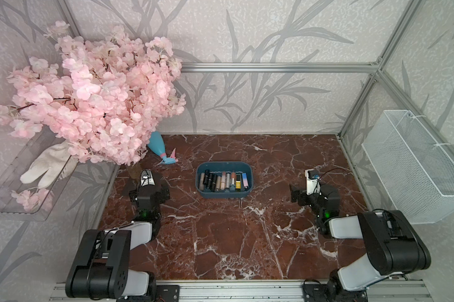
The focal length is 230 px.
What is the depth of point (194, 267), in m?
0.815
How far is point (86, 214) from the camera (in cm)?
95.4
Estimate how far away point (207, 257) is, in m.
0.837
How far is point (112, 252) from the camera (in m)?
0.455
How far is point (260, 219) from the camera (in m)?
0.930
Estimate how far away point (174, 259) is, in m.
0.832
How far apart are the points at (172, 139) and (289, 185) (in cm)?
64.3
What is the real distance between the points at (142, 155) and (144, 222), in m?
0.275
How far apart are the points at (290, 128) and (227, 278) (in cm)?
81.5
